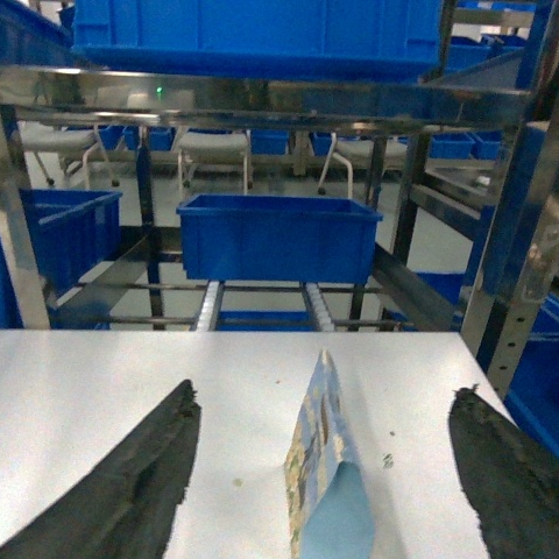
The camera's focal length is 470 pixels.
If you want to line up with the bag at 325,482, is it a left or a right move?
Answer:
Right.
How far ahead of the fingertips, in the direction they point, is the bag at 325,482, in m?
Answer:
0.136 meters.
